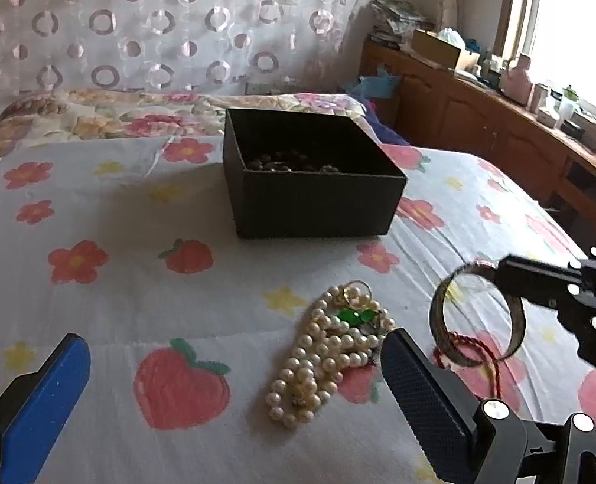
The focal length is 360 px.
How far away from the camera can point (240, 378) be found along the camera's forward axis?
178 mm

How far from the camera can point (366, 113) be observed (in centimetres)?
139.7

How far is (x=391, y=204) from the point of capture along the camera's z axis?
0.28 meters

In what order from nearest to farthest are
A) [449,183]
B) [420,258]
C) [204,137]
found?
[420,258]
[204,137]
[449,183]

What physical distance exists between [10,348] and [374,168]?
0.994ft

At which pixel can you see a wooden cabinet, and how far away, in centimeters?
[502, 126], 132.9 centimeters

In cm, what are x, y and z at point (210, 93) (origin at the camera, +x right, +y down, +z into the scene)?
(-48.9, -87.0, 195.3)

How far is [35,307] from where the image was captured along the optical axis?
175 mm

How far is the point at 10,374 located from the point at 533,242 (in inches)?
18.92

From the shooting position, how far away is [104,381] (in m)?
0.16

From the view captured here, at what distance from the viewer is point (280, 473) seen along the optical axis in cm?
14.3

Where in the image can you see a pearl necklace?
(319, 362)

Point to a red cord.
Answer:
[481, 353]

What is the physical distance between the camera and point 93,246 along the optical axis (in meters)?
0.23

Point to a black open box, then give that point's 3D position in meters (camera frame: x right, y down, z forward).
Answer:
(313, 177), at (0.011, -0.043, 0.243)

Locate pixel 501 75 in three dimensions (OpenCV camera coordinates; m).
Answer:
(1.101, -0.839, 1.542)

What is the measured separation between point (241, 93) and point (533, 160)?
1.62 metres

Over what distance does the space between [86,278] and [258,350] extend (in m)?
0.12

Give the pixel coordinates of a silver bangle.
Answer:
(473,321)

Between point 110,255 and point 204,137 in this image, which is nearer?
point 110,255

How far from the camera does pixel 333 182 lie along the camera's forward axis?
250 mm

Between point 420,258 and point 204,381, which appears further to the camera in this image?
point 420,258

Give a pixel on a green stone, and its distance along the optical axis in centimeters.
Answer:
(351,317), 22.0 centimeters
